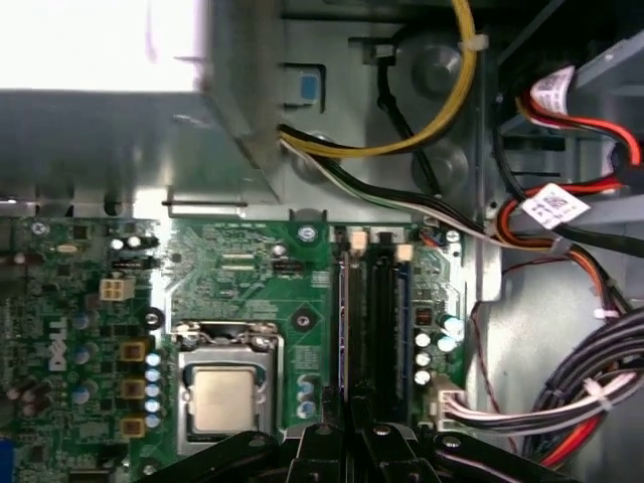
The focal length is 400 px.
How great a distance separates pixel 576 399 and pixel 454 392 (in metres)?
0.047

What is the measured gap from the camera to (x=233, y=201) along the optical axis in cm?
20.4

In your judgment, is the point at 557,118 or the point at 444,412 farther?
the point at 444,412

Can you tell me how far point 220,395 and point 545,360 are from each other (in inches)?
6.94

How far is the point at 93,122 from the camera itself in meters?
0.073

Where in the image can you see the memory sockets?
(368, 322)

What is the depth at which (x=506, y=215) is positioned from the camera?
0.176m

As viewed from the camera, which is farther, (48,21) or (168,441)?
(168,441)

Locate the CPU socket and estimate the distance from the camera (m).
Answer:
[223, 393], 0.194 m

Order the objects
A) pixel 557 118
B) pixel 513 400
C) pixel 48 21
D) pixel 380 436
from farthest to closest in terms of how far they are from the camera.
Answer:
pixel 513 400, pixel 557 118, pixel 380 436, pixel 48 21

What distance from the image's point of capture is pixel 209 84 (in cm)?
6.1

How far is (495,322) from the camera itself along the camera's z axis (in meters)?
0.219

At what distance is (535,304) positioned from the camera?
0.220 metres

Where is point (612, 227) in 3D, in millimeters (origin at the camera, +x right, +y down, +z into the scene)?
(102, -7, 138)

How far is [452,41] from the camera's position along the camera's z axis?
0.215 m

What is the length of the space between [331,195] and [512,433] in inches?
5.32

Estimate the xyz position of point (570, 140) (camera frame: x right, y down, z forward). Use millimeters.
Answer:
(132, -57, 210)

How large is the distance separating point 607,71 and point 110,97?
152mm

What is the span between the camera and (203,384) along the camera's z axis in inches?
7.62
